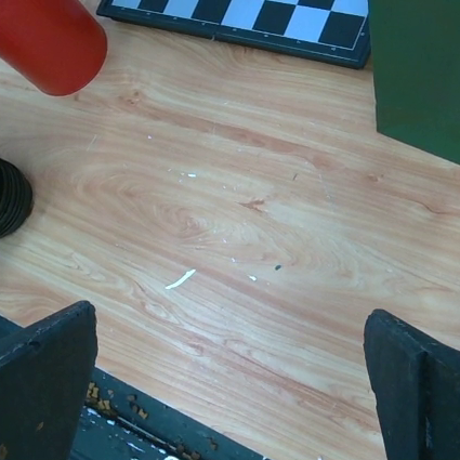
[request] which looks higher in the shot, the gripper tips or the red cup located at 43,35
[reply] The red cup located at 43,35.
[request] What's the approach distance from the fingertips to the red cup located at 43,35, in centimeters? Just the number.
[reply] 38.4
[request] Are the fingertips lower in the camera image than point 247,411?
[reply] No.
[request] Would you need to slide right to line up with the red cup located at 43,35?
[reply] No.
